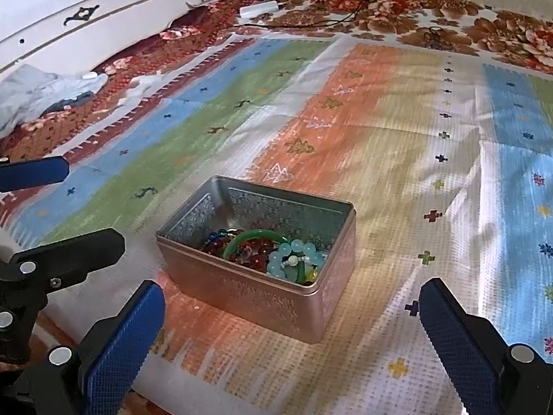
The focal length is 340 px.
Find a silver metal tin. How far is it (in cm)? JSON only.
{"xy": [255, 304], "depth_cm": 23.7}
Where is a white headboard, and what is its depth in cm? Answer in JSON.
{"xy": [79, 23], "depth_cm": 83.1}
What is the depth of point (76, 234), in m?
0.349
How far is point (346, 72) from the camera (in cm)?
65.0
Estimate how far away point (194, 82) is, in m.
0.685
